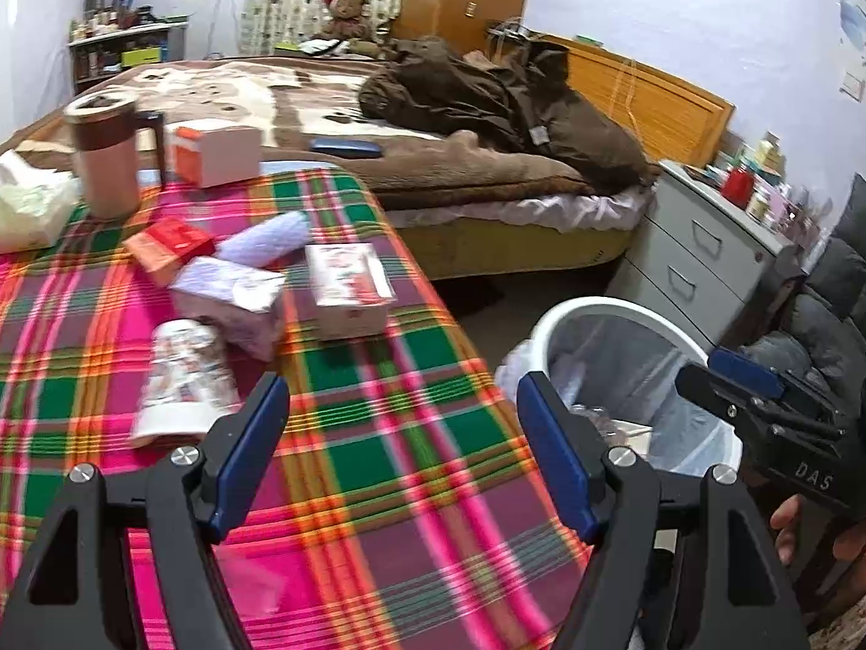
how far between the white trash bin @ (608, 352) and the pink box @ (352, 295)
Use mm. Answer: 295 mm
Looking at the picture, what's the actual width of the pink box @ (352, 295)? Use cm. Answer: 5.6 cm
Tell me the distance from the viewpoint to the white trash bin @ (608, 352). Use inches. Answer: 15.0 in
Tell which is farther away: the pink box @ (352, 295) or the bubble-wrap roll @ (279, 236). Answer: The bubble-wrap roll
